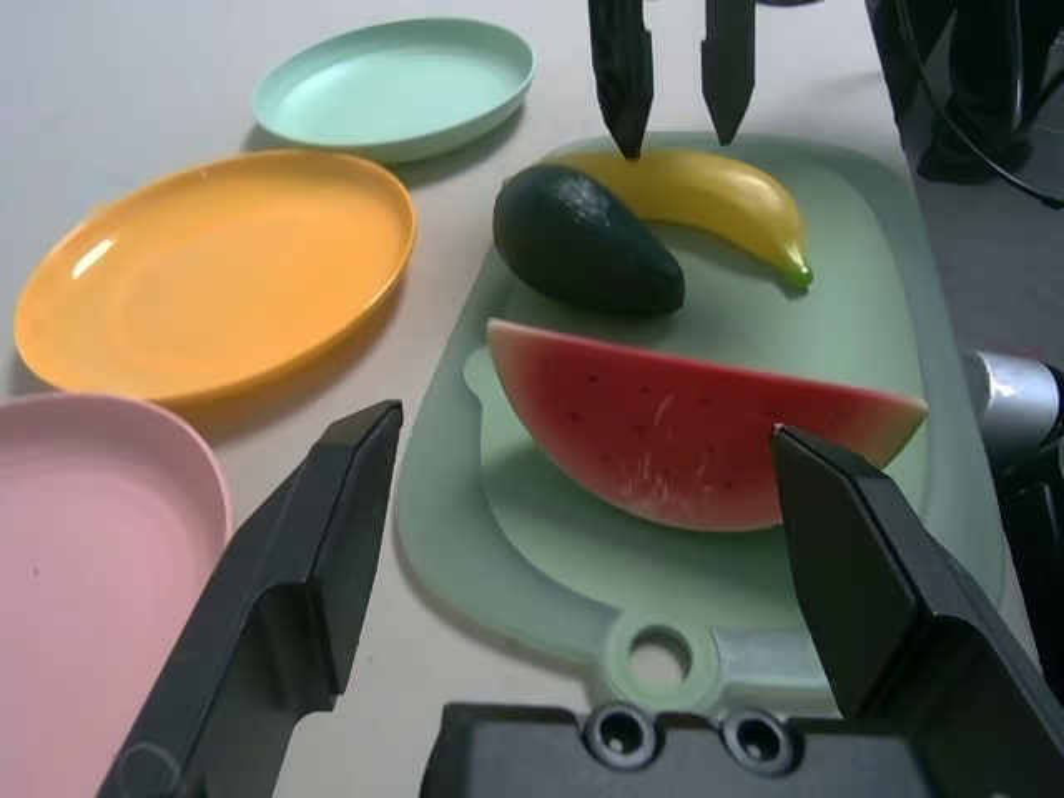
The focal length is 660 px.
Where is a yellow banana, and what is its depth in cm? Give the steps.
Position in the image: (719, 195)
Endpoints: (679, 221), (709, 153)
Apparent size = sqrt((709 - 679)^2 + (221 - 153)^2) = 74 px
Actual size: about 3.8 cm
Distance from the camera = focal length * actual size / apparent size = 660 * 3.8 / 74 = 33.9 cm
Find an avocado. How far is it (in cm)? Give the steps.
Position in the image: (571, 240)
Endpoints: (501, 192), (676, 308)
Apparent size = sqrt((676 - 501)^2 + (308 - 192)^2) = 210 px
Actual size: about 9.5 cm
Distance from the camera = focal length * actual size / apparent size = 660 * 9.5 / 210 = 29.9 cm
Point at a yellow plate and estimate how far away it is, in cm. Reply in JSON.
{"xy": [220, 275], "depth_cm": 36.0}
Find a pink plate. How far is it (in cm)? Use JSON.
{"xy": [117, 516], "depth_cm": 25.7}
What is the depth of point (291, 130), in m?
0.45
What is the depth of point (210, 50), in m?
0.55
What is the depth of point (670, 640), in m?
0.21
